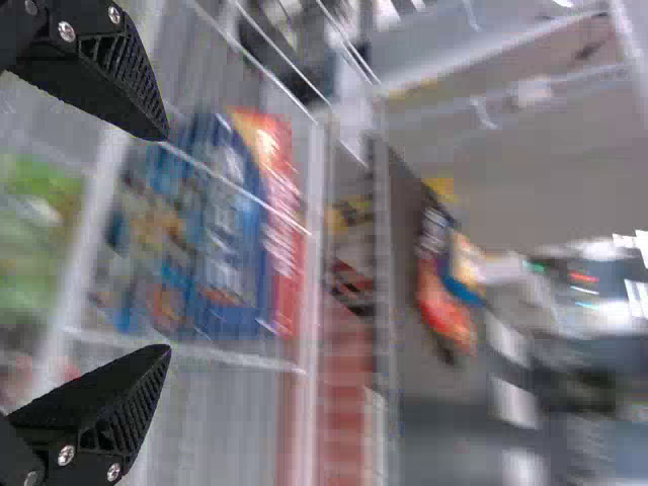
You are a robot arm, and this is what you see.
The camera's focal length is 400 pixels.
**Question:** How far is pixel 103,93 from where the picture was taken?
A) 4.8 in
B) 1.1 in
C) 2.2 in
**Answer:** A) 4.8 in

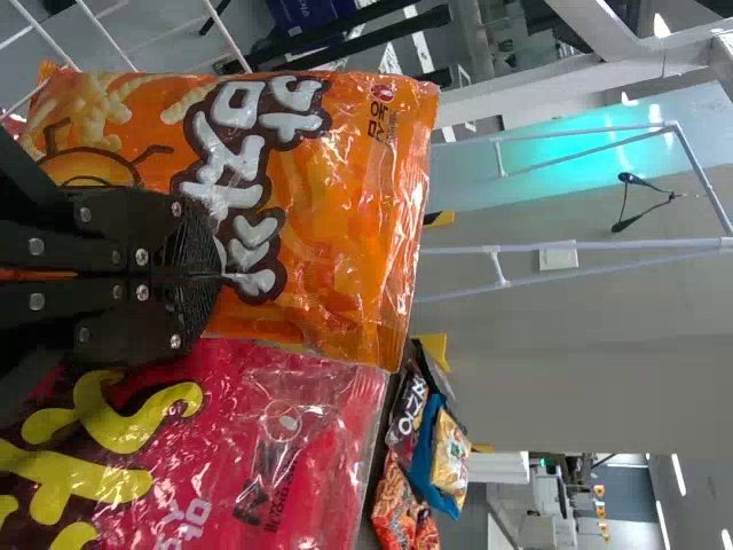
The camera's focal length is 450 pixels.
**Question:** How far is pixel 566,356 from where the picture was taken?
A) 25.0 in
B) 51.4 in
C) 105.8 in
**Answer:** B) 51.4 in

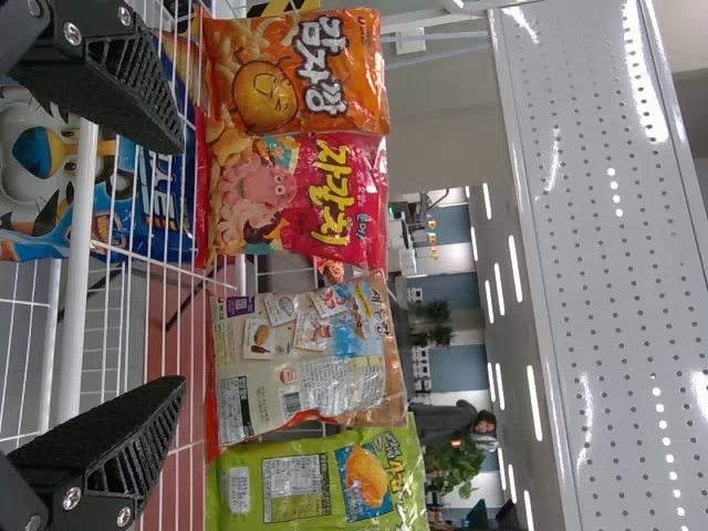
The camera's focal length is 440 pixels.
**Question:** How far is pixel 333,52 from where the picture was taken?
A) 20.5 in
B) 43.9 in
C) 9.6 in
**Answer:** A) 20.5 in

